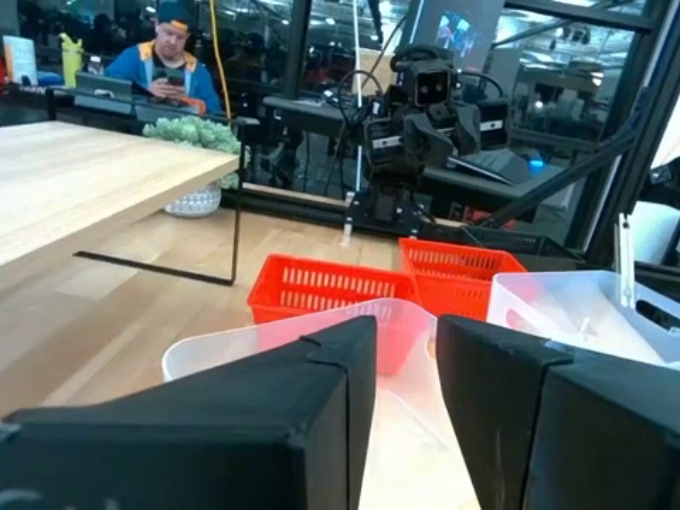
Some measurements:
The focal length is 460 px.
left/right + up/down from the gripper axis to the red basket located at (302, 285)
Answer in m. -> left by 0.075 metres, then down by 0.127 metres
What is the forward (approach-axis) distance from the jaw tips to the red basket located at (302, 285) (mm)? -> ~329 millimetres
